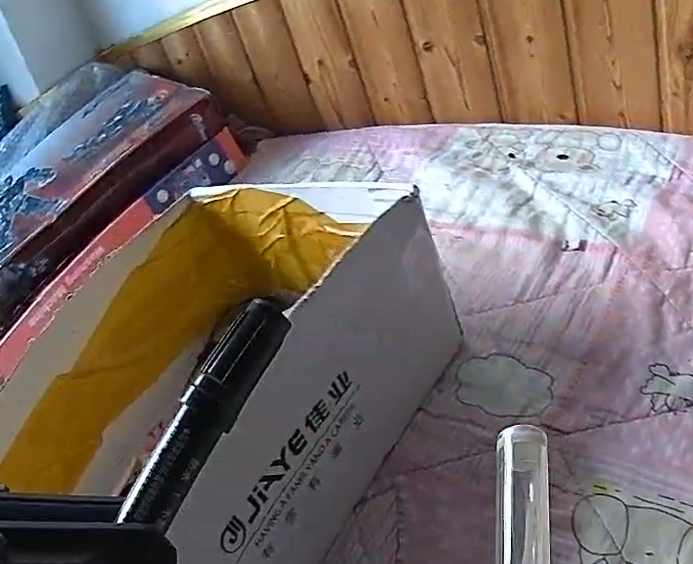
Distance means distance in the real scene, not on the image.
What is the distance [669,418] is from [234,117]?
2.609 ft

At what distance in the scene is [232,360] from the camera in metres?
0.151

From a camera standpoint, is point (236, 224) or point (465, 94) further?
point (465, 94)

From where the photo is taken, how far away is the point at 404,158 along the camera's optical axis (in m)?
0.653

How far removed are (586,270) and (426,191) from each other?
20.9 cm

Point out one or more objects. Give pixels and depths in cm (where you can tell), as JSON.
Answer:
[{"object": "clear cap", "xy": [523, 523]}, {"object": "box", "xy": [321, 486], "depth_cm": 29.3}]

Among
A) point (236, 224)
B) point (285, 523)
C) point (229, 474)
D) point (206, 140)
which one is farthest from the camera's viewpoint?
point (206, 140)

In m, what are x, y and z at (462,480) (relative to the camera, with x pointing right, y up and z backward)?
(0.061, -0.107, -0.308)

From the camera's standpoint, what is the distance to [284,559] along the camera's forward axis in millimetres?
276

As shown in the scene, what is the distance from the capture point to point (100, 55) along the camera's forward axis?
98.9 cm

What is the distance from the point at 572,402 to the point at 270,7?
65.5 cm

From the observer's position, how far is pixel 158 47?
909 mm

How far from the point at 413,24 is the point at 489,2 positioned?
0.098 m

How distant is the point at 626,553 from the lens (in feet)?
0.782

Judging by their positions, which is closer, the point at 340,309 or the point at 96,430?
the point at 340,309

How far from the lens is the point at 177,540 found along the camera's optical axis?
22.4cm

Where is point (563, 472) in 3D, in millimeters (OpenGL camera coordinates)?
(112, -98, -287)

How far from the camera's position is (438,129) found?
26.91 inches
